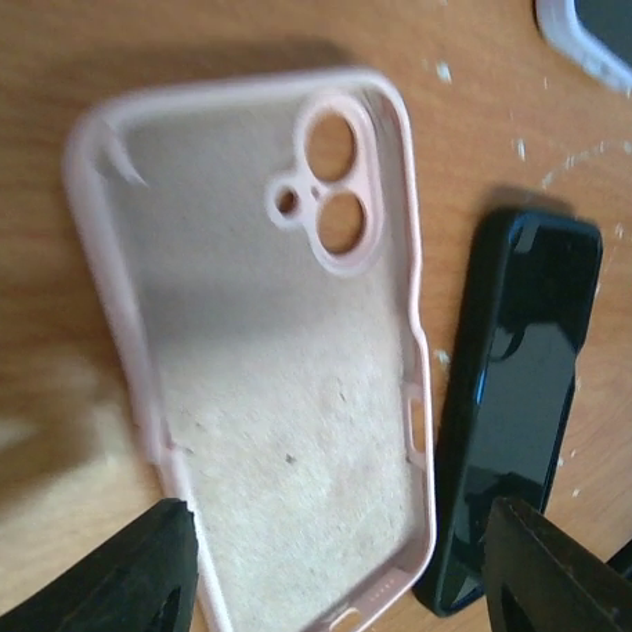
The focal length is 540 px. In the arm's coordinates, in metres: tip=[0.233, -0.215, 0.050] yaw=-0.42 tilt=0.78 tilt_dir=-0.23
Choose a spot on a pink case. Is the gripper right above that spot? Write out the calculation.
Pink case: at (274, 356)
Going straight down, the gripper lands at: (219, 452)
Error right in the image ≈ 0.018 m
Error up in the image ≈ 0.019 m
Image right, in the arm's axes = (cos(yaw), sin(yaw)) = (cos(-0.42), sin(-0.42)) = (0.913, -0.408)
Image up, in the arm's axes = (-sin(yaw), cos(yaw)) = (0.408, 0.913)
Move = error right × image right + error up × image up = 0.018 × (0.913, -0.408) + 0.019 × (0.408, 0.913) = (0.024, 0.010) m
Goal = tip + move = (0.233, -0.215) + (0.024, 0.010) = (0.257, -0.205) m
Length of the move = √(0.024² + 0.010²) = 0.026 m
Lined up (within 0.02 m)? 0.026 ≥ 0.02, so no
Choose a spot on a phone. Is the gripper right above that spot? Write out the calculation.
Phone: at (535, 259)
Going straight down, the gripper lands at: (219, 452)
Error right in the image ≈ 0.117 m
Error up in the image ≈ 0.032 m
Image right, in the arm's axes = (cos(yaw), sin(yaw)) = (cos(-0.42), sin(-0.42)) = (0.913, -0.408)
Image up, in the arm's axes = (-sin(yaw), cos(yaw)) = (0.408, 0.913)
Move = error right × image right + error up × image up = 0.117 × (0.913, -0.408) + 0.032 × (0.408, 0.913) = (0.120, -0.019) m
Goal = tip + move = (0.233, -0.215) + (0.120, -0.019) = (0.353, -0.234) m
Length of the move = √(0.120² + (-0.019)²) = 0.121 m
Lined up (within 0.02 m)? 0.121 ≥ 0.02, so no
